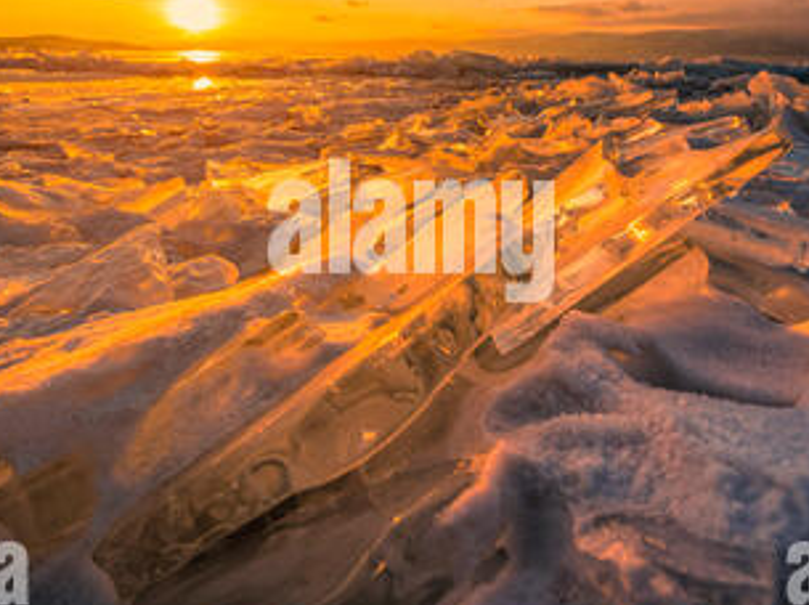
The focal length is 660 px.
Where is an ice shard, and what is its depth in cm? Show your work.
Position in the image: (431, 340)
Endpoints: (107, 569), (775, 128)
Apparent span = √((775 − 107)² + (569 − 128)²) = 800 px
True span ≈ 95.0 cm
Depth = focal length × true span / apparent span = 660 × 95.0 / 800 = 78.4 cm
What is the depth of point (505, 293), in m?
0.851
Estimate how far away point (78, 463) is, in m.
0.663
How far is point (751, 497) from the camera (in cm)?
55.0
